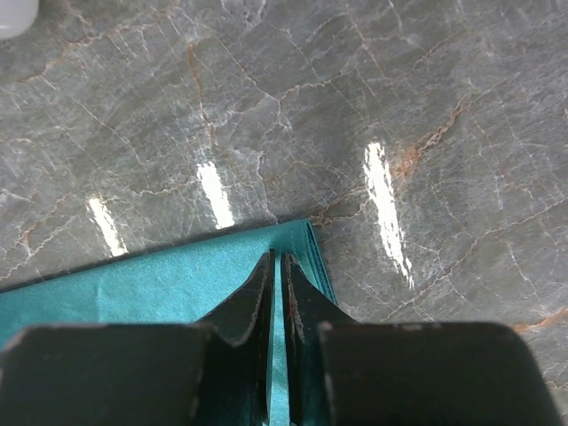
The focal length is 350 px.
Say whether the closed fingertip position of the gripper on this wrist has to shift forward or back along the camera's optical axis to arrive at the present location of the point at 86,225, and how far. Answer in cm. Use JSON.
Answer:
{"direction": "forward", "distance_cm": 2.7}

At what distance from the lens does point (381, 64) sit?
13.6 centimetres

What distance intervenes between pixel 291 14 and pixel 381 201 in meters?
0.09

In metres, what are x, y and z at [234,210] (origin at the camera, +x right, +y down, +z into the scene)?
(-0.022, -0.001, 0.164)

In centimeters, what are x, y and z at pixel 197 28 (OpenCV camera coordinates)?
(-3.5, -7.5, 14.0)

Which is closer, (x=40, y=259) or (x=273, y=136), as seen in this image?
(x=273, y=136)

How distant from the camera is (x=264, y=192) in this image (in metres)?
0.16

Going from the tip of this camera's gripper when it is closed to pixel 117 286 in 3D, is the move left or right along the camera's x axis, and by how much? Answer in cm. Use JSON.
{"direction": "left", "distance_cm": 8.4}

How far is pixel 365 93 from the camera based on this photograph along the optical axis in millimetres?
141

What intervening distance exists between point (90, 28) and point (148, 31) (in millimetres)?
26

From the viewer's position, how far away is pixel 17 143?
16.6 cm

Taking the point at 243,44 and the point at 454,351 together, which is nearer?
the point at 454,351

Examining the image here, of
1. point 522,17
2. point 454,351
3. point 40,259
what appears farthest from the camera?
point 40,259

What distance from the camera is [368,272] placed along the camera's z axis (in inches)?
6.53

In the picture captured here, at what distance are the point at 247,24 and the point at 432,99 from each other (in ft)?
0.26

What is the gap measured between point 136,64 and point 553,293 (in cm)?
21.3

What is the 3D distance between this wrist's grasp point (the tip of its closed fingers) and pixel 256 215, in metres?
0.03

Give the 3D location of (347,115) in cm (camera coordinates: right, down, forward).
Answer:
(2.7, -4.1, 14.4)

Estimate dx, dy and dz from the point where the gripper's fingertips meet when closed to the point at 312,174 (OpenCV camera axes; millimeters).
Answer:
(15, -38, 5)

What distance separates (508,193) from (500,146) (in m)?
0.02

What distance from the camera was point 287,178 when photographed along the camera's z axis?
0.16 m

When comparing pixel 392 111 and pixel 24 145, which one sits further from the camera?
pixel 24 145

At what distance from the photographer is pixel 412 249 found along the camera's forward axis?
15.9 cm

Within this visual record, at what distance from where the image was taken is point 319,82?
0.14 meters

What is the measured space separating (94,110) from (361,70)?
119 mm

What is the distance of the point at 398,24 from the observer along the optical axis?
0.13 meters

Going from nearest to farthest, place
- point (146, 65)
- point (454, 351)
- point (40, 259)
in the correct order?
point (454, 351), point (146, 65), point (40, 259)
